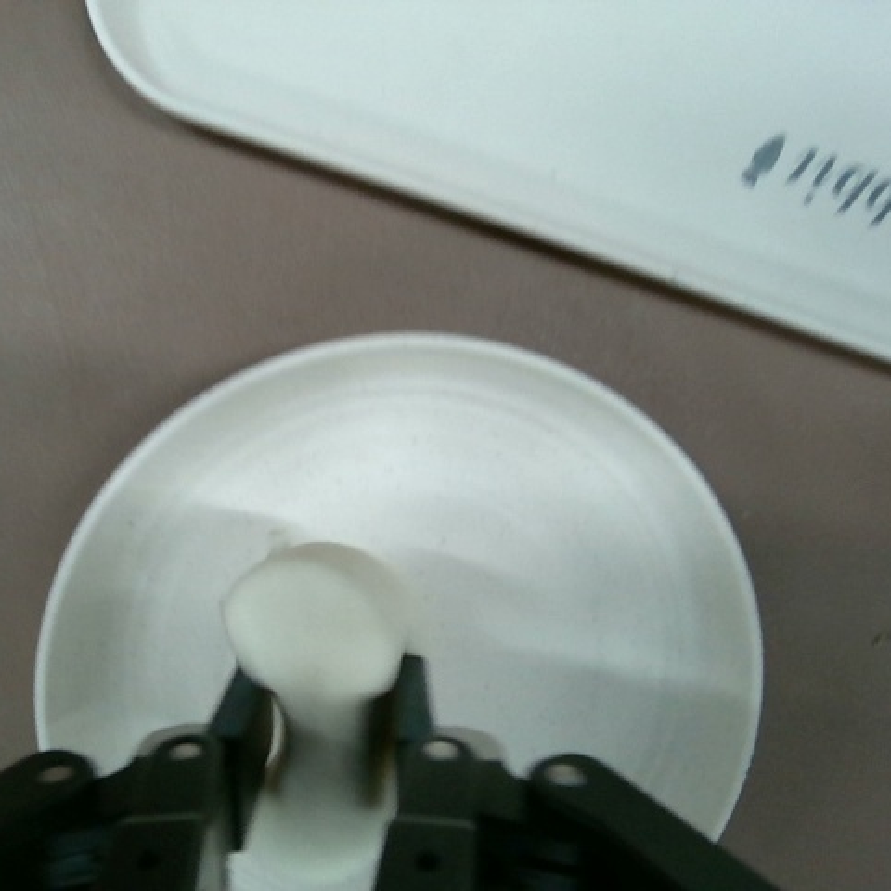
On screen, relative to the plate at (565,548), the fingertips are lower.
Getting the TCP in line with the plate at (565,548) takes 6.4 cm to the right and 3.2 cm up.
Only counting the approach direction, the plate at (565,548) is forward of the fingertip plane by 4.1 cm.
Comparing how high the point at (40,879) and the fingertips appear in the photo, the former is lower.
